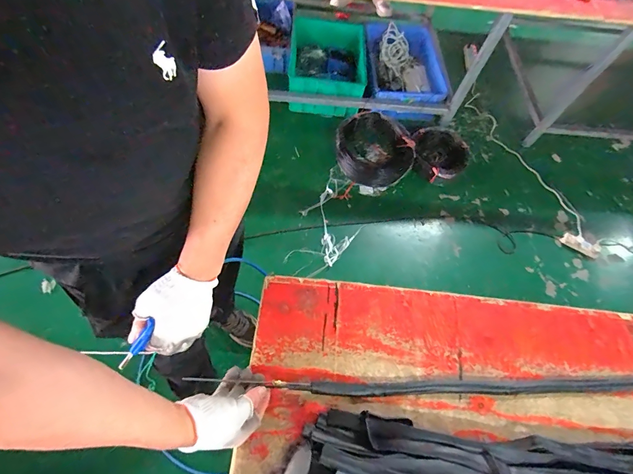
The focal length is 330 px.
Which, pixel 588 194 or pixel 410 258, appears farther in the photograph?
pixel 588 194

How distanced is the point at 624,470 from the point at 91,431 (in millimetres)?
773

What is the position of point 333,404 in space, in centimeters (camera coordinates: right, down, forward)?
(2.9, 28.7, 56.2)

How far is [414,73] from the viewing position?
196.2 cm

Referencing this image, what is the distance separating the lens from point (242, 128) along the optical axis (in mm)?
405

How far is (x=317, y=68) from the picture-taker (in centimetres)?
201.4

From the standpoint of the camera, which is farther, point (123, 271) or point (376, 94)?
point (376, 94)

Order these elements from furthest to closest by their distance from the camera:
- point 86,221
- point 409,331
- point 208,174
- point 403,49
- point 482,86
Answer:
point 482,86
point 403,49
point 409,331
point 208,174
point 86,221

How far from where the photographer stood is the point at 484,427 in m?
0.563

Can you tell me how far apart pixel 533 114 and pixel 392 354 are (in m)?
1.943

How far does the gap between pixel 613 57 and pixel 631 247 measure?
1.192 meters

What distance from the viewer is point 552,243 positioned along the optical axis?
5.189ft

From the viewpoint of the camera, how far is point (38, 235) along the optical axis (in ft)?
1.049

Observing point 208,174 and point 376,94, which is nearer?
point 208,174

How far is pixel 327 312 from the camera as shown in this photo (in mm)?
626

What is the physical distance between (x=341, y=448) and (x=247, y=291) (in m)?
0.932

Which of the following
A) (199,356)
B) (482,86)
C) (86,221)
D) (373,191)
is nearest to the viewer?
(86,221)

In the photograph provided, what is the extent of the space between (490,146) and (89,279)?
6.461ft

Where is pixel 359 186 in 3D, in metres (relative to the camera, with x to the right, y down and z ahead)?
(0.216, -0.254, 1.666)

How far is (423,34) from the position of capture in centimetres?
214.6

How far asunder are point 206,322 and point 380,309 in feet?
1.054

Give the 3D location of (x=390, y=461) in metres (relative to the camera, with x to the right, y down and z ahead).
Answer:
(0.110, 0.336, 0.491)

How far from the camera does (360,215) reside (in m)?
1.631
